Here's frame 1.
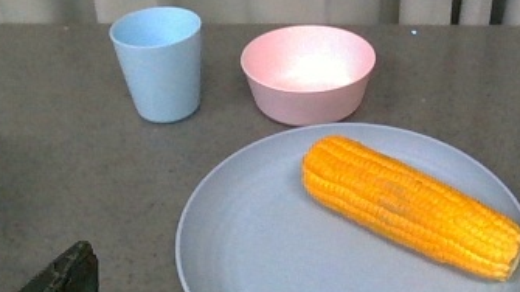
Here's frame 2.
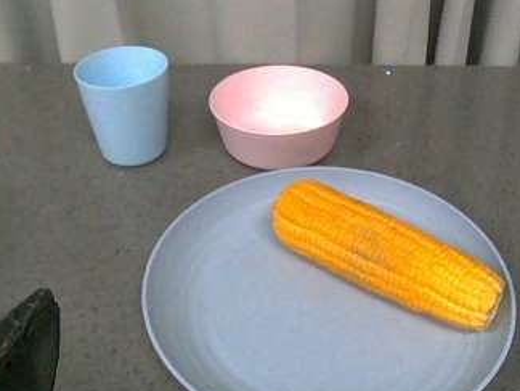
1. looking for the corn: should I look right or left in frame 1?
Right
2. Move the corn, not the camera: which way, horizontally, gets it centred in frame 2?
Left
